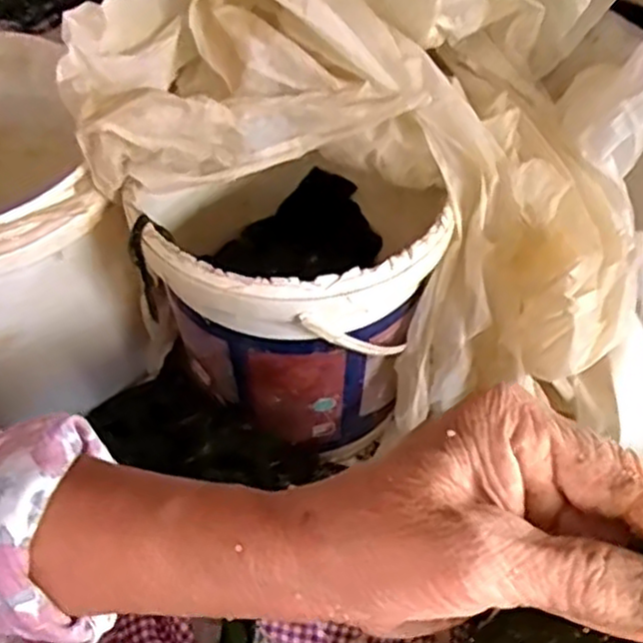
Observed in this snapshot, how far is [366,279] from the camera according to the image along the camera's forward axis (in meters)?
0.619

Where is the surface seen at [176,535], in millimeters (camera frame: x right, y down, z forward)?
(-44, 66, 217)

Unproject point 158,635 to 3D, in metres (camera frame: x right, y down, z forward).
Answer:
(-0.088, 0.172, 0.377)

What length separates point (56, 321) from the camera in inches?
29.58

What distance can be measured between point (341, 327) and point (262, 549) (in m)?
0.444

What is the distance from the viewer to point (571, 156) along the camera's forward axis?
698 mm

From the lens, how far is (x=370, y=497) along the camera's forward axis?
19.0 cm

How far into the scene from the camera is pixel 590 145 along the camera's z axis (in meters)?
0.686

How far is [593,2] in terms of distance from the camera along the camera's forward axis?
2.503 ft

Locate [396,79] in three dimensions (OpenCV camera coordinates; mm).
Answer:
(69, -212, 699)

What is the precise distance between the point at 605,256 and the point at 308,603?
1.688 ft

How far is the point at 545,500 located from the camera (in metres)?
0.189

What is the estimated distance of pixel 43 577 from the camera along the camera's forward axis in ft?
0.794

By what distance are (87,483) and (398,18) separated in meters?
0.618

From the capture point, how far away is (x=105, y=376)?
2.859ft

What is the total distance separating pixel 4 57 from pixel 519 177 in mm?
534

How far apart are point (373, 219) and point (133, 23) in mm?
348
